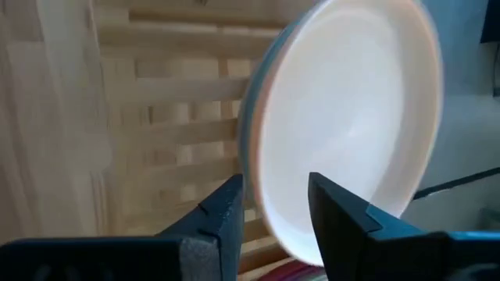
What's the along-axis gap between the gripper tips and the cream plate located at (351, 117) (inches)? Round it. 3 inches
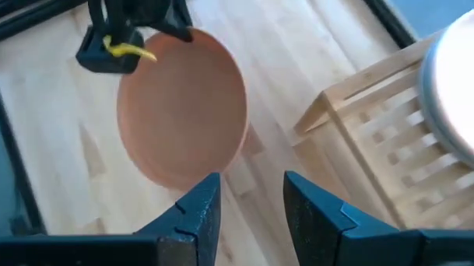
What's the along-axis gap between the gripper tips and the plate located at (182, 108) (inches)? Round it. 8 inches
